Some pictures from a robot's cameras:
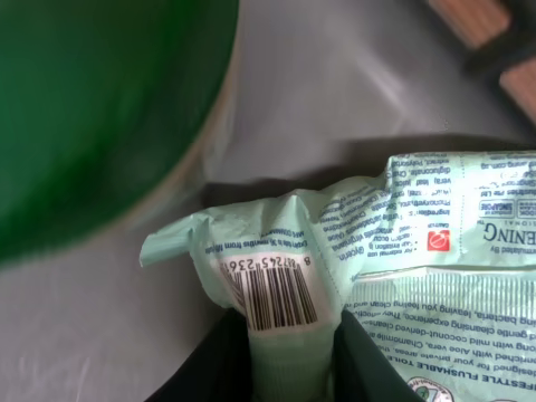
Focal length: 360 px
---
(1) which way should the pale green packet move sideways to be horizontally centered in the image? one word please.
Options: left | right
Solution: left
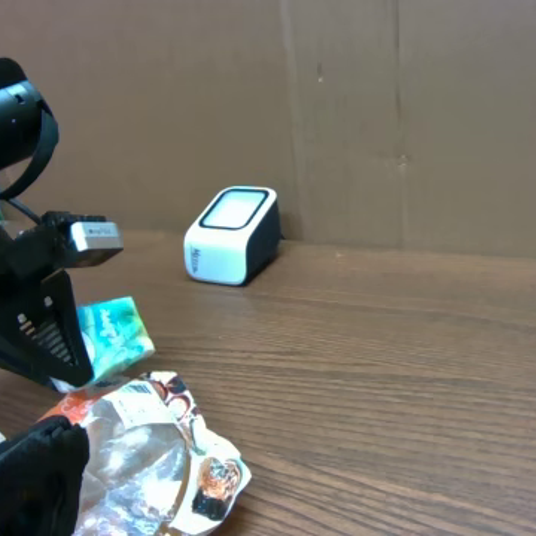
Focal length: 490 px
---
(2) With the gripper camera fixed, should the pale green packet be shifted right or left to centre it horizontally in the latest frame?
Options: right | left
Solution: right
